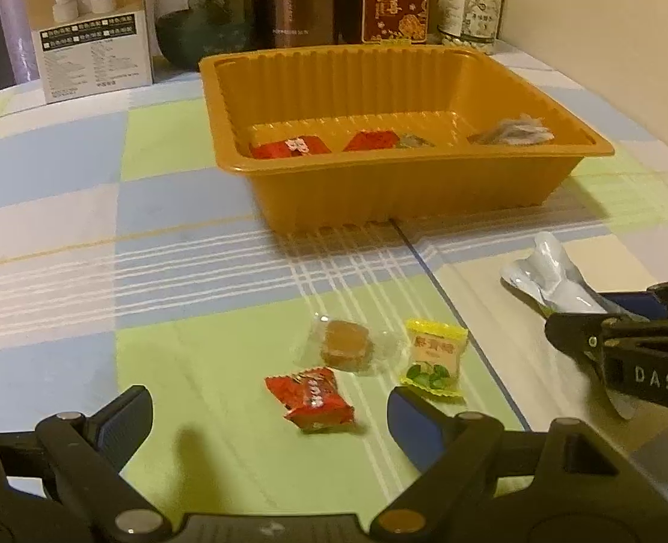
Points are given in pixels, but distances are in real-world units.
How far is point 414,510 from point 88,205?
0.981ft

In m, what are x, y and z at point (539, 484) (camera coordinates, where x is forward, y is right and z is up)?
(0.067, 0.037, -0.037)

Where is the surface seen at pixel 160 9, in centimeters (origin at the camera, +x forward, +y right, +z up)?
(43.0, -19.0, 30.8)

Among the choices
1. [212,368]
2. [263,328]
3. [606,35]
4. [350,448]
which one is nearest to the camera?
[350,448]

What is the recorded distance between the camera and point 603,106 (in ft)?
1.735

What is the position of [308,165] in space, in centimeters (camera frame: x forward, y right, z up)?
(21.4, -1.2, 5.1)

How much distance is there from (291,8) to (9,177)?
381 millimetres

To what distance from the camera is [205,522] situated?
57 mm

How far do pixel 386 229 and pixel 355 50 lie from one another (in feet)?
0.630

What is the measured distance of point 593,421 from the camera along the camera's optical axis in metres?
0.190

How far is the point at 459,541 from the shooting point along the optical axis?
55 millimetres

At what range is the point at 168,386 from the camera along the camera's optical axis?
0.618 ft

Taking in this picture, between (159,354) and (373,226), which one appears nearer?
(159,354)

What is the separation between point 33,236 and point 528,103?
15.63 inches

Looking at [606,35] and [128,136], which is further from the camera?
[606,35]

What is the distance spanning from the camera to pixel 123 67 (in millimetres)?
427

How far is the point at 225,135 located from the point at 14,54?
135.0cm

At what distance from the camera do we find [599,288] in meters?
0.259

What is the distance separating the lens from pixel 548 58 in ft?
2.087

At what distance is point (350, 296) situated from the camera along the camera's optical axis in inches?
9.53

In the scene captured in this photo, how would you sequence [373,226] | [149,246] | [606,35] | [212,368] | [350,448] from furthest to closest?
[606,35] → [373,226] → [149,246] → [212,368] → [350,448]

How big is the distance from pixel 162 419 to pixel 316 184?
142 mm

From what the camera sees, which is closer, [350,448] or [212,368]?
[350,448]
